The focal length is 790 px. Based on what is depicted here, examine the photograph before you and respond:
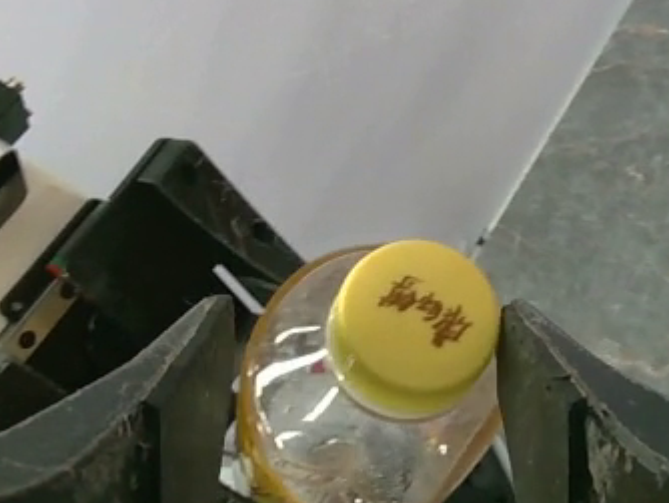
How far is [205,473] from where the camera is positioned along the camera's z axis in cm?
12.3

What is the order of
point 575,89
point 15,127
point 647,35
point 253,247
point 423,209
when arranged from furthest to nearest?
point 423,209 > point 575,89 > point 647,35 > point 253,247 > point 15,127

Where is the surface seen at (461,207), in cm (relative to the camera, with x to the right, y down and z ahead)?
(13.3, -4.6, 81.0)

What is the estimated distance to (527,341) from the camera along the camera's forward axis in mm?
121

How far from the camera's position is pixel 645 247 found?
54.2 cm

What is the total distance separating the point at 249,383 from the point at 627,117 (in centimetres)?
50.9

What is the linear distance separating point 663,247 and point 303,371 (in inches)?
16.76

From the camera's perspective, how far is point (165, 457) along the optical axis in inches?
3.93

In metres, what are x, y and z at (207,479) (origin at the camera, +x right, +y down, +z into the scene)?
(-0.020, 0.036, 0.125)

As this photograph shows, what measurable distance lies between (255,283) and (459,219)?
0.560m

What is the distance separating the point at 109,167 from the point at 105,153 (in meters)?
0.014

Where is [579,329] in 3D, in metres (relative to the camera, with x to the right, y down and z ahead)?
(0.183, 0.058, 0.578)

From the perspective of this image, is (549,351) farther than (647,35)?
No

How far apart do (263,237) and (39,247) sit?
0.243 feet

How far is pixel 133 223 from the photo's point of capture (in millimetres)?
269

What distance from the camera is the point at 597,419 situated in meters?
0.088

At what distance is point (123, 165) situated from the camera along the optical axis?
2.383ft

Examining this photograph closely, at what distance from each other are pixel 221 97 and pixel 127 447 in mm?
648

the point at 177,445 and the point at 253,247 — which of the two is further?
the point at 253,247

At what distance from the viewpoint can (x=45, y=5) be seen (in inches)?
25.36

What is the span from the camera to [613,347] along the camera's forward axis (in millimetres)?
541

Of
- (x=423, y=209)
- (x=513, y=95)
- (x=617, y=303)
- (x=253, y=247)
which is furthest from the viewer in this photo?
(x=423, y=209)

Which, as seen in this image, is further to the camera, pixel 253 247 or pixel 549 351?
pixel 253 247
